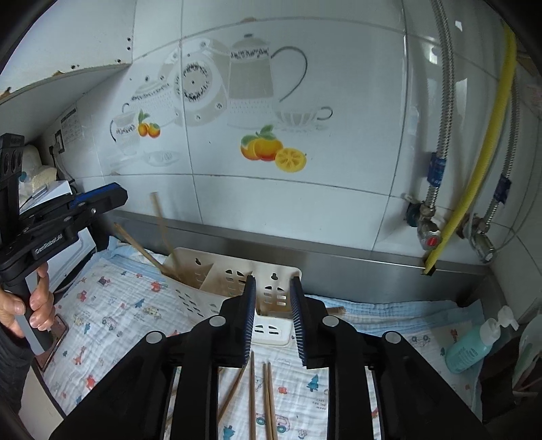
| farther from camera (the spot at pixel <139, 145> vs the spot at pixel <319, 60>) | The spot at pixel <139, 145> |
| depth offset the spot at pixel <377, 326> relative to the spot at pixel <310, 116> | 3 inches |
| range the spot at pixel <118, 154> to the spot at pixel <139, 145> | 4 inches |
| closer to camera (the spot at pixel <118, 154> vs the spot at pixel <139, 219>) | The spot at pixel <118, 154> |
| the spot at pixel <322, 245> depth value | 14 inches |
